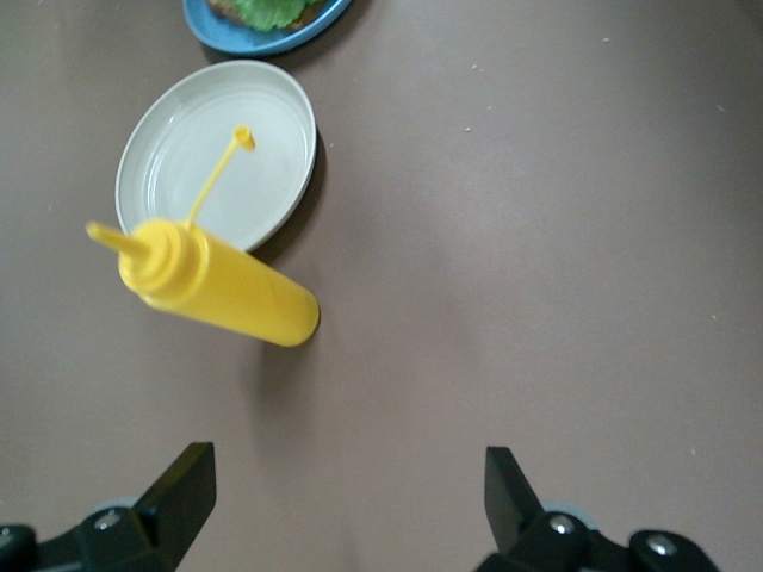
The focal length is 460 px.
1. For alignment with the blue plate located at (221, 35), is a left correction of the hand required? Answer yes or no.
Yes.
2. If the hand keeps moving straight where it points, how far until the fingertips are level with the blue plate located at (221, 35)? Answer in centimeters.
31.5 centimeters.
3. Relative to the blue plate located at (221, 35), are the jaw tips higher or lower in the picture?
Lower.
